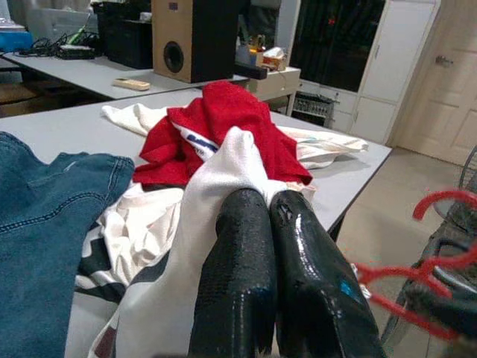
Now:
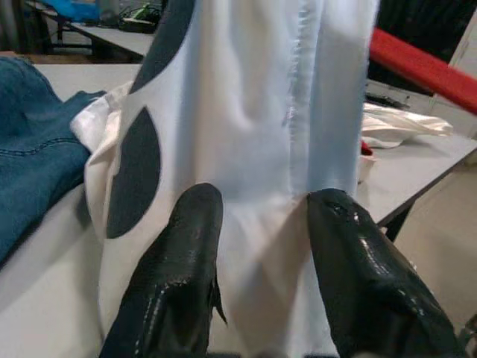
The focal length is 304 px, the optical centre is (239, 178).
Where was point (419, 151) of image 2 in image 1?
[347, 164]
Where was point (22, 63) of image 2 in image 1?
[7, 137]
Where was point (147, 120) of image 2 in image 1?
hidden
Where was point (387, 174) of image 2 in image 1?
[325, 192]
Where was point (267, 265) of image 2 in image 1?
hidden
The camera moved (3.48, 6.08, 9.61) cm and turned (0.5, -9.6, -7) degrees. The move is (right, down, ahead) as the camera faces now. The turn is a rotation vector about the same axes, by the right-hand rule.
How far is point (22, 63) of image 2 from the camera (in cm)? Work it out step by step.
Match in image 1: (7, 137)
Lens distortion: small
Without the rotation = (7, 137) rotated by (-0.5, 9.6, 7) degrees = (85, 121)
Parallax in x = 85 − 22 = 63 px
Pixels from centre = 85 − 239 = -154 px
Depth = (focal length × move right − pixels from centre × move ahead) / parallax = (304 × 3.48 − (-154) × 9.61) / 63 = (1057.92 − (-1479.94)) / 63 = 2537.86 / 63 = 40.3 cm
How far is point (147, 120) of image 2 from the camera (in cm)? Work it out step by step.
Match in image 1: hidden, so can't triangulate
Depth by eye ≈ 11.5 cm
